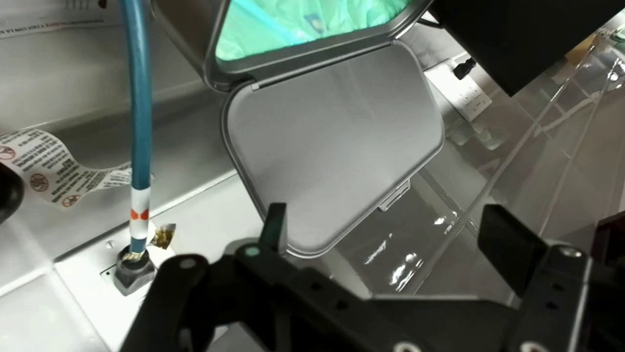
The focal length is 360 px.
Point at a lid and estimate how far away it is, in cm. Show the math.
Location: (333, 130)
Endpoints: (308, 70), (369, 213)
Span in pixels = sqrt((369 - 308)^2 + (213 - 70)^2) = 155 px
Actual span: about 10.8 cm
Distance from the camera = focal length * actual span / span in pixels = 360 * 10.8 / 155 = 25.1 cm
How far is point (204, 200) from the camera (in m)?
0.330
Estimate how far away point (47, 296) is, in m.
0.240
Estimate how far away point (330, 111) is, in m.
0.252
